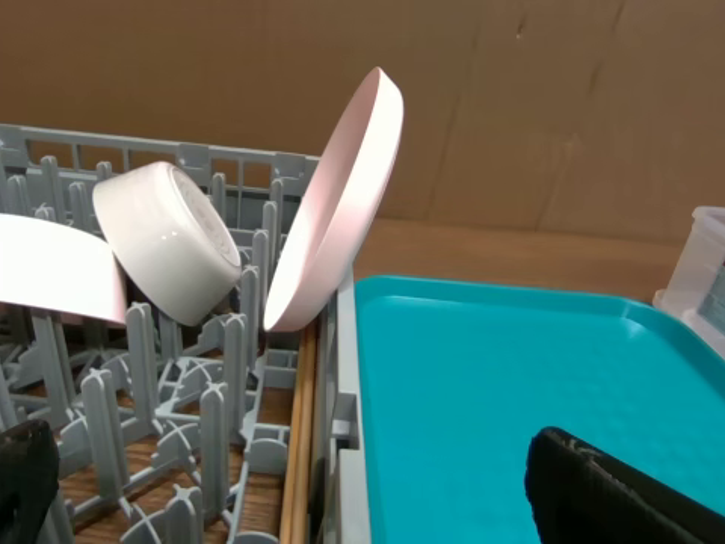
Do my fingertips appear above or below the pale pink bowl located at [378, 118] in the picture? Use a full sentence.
The fingertips appear below the pale pink bowl located at [378, 118] in the picture.

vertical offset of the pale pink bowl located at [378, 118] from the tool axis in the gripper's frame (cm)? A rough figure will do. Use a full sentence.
The up/down move of the end effector in its own frame that lines it up with the pale pink bowl located at [378, 118] is 3 cm up.

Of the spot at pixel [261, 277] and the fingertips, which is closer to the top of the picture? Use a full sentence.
The spot at pixel [261, 277] is nearer the top of the picture than the fingertips.

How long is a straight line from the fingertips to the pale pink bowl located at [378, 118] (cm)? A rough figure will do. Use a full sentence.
The gap from the gripper tips to the pale pink bowl located at [378, 118] is around 20 cm.

